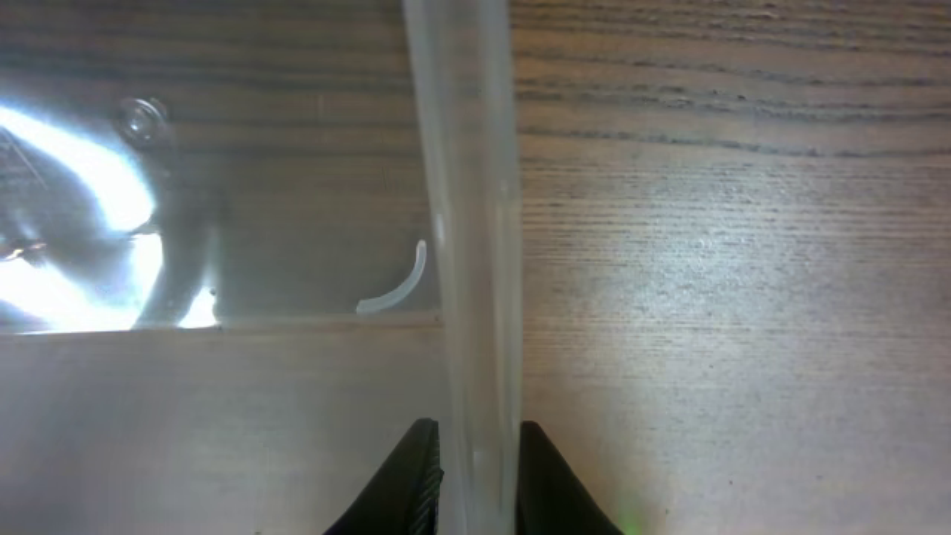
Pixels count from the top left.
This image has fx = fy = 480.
If the end effector wanted to touch the container at <262, 193>, how should it shift along each of its own axes? -> left 6.7 centimeters, up 2.8 centimeters, forward 7.6 centimeters
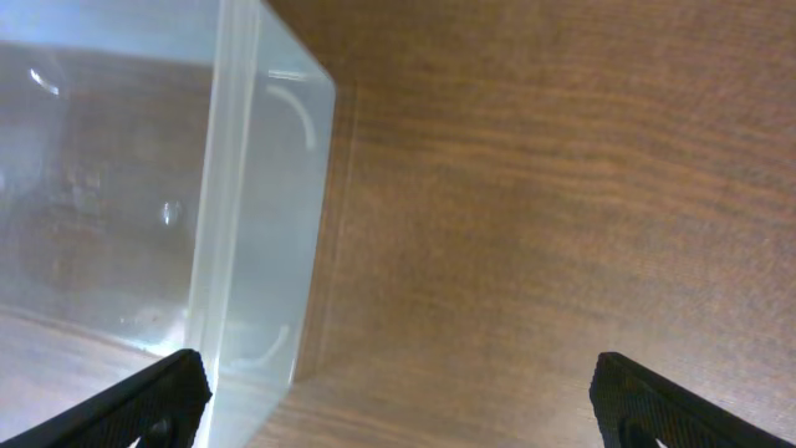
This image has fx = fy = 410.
If the end effector wanted to touch the container at <167, 93>, how should it shift along each of its own axes? -> left 12.5 centimeters, up 4.4 centimeters, forward 15.5 centimeters
